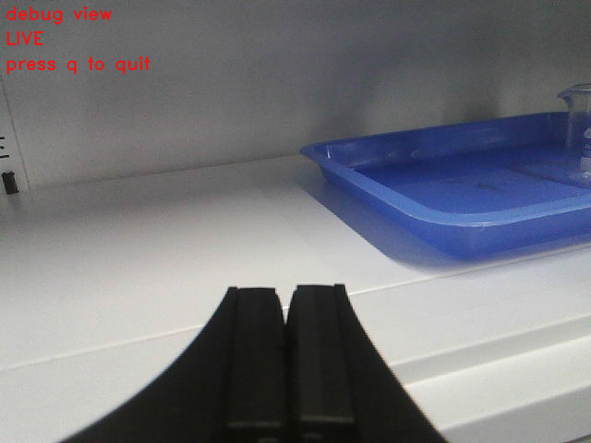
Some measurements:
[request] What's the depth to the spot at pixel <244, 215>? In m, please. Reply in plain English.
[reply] 0.363 metres from the camera.
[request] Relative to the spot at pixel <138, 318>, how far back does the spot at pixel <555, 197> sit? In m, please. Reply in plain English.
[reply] by 0.112 metres
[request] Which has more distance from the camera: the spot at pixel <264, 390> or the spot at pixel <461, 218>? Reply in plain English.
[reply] My answer is the spot at pixel <461, 218>.
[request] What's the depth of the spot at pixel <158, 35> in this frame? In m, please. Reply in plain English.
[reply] 0.505 metres.
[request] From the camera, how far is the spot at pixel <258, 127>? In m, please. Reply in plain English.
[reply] I'd say 0.562 metres.
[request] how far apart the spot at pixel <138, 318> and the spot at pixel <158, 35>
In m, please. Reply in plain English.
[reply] Around 0.373 metres, point to point.
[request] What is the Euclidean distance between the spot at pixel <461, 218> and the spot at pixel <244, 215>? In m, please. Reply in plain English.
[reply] roughly 0.176 metres
